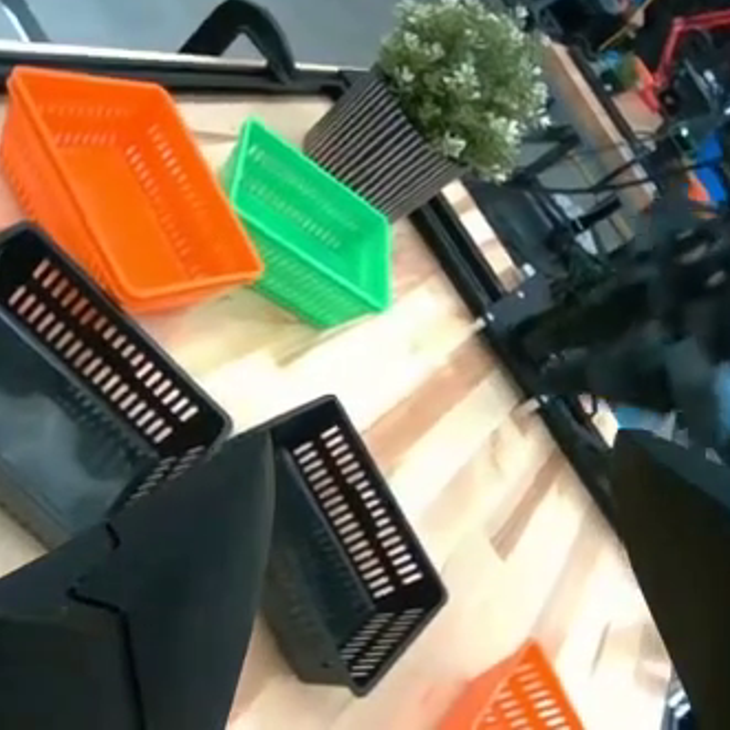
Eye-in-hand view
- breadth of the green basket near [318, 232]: 16.7cm.
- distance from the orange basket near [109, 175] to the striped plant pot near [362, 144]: 26.1cm.
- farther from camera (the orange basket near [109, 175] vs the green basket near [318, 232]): The green basket.
